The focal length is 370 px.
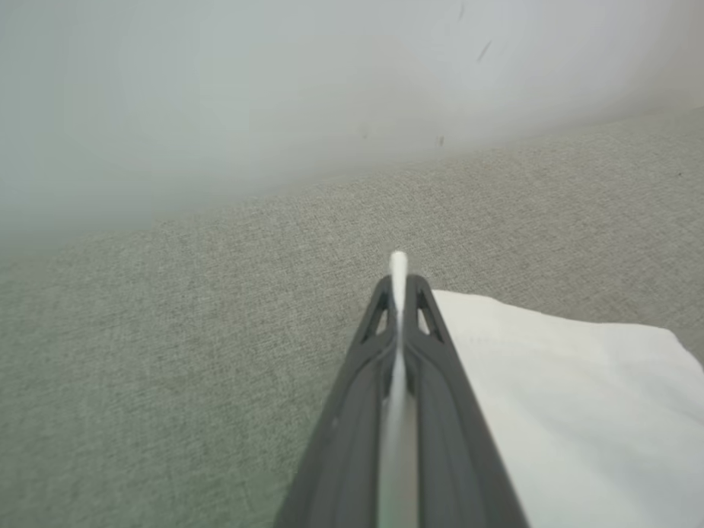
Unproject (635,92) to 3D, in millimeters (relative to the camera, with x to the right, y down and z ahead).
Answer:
(342, -211, 405)

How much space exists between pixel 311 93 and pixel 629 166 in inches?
9.60

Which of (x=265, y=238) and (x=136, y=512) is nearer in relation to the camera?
(x=136, y=512)

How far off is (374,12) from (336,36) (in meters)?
0.03

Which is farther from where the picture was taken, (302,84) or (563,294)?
(302,84)

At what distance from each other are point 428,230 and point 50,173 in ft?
0.84

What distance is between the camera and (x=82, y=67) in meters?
0.23

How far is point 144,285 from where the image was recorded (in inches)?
6.27

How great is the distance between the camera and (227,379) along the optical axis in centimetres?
12.7

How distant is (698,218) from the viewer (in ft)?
0.66

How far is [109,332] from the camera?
14.2 cm

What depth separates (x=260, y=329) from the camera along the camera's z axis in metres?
0.14

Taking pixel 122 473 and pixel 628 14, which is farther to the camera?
pixel 628 14

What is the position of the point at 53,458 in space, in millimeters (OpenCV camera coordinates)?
(-87, 57, 110)

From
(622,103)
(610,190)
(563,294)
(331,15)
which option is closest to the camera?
(563,294)

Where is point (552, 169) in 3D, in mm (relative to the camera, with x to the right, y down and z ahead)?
(136, -65, 237)

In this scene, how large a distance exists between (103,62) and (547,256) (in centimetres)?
27.7

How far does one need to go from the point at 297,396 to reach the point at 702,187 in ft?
0.97

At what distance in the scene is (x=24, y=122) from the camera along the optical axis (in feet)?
0.78

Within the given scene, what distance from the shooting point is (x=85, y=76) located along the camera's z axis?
0.23 meters

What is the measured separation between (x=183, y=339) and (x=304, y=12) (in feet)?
0.75

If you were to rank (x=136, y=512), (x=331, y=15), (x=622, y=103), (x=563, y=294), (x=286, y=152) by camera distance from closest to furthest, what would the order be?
1. (x=136, y=512)
2. (x=563, y=294)
3. (x=331, y=15)
4. (x=286, y=152)
5. (x=622, y=103)

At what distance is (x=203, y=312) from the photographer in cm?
14.8
